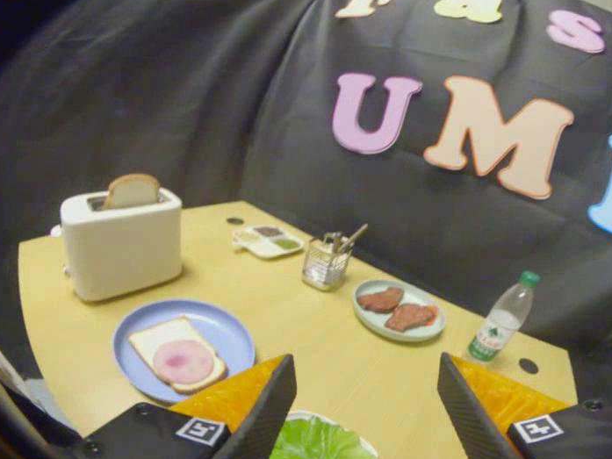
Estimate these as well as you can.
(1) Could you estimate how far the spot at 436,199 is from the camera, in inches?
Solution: 28.9 in.
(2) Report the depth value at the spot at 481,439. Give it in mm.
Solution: 56 mm.
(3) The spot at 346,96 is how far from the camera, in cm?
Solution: 86.9 cm.
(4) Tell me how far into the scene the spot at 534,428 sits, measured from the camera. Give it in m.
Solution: 0.042 m.
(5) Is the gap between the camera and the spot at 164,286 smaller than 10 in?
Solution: No.
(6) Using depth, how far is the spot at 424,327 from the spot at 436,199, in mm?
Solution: 416 mm.
